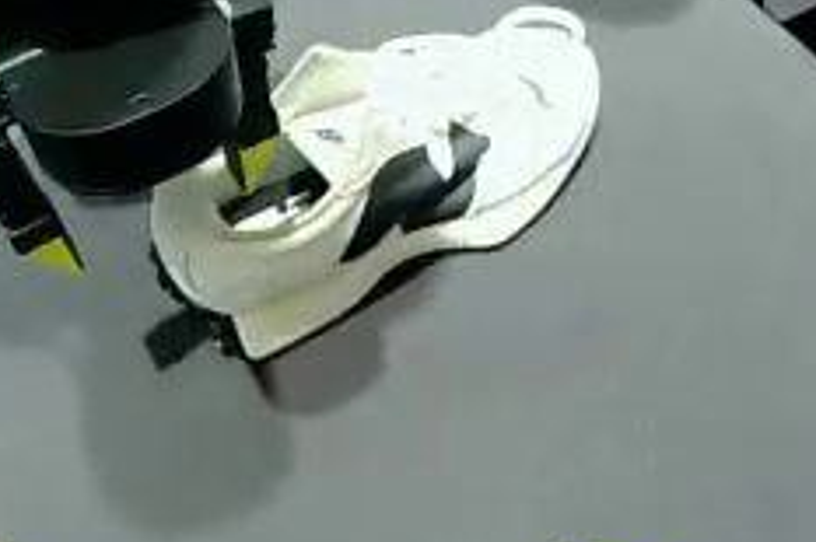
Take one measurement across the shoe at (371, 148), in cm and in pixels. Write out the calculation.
Actual size ≈ 12.6 cm
Opposite edges: (323, 48), (422, 252)
Apparent size = √((422 − 323)² + (252 − 48)²) = 227 px
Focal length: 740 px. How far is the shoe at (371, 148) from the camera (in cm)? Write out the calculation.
Depth = focal length × actual size ÷ apparent size = 740 × 12.6 ÷ 227 = 41.1 cm
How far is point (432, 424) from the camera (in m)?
0.38
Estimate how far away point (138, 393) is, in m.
0.42
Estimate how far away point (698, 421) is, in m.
0.35
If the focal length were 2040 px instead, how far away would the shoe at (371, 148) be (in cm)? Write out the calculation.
Depth = focal length × actual size ÷ apparent size = 2040 × 12.6 ÷ 227 = 113.2 cm
